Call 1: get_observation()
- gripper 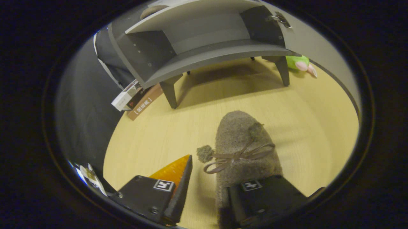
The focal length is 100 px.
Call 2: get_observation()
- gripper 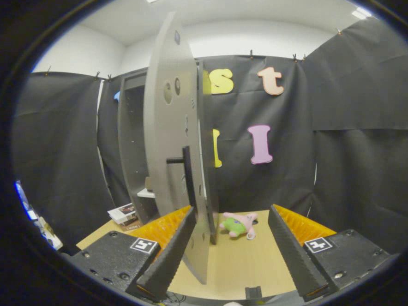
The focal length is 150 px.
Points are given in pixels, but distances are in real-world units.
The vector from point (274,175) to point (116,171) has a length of 168.2 cm.
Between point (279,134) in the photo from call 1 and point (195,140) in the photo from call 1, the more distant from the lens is point (195,140) in the photo from call 1.
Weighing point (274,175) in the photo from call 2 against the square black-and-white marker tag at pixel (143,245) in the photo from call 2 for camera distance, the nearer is the square black-and-white marker tag at pixel (143,245) in the photo from call 2.
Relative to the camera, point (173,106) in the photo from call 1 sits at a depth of 32.0 cm.
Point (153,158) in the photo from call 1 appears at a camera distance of 22.3 cm.
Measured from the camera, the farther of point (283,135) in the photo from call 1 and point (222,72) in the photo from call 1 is point (222,72) in the photo from call 1.
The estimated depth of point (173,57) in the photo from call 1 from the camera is 37.0 cm.
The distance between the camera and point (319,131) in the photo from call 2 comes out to 122.1 cm.
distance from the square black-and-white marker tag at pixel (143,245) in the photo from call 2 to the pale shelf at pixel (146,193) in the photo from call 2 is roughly 82.0 cm
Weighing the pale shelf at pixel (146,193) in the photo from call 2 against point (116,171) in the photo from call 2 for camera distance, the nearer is the pale shelf at pixel (146,193) in the photo from call 2.
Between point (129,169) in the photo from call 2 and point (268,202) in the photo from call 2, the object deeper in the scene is point (268,202) in the photo from call 2.
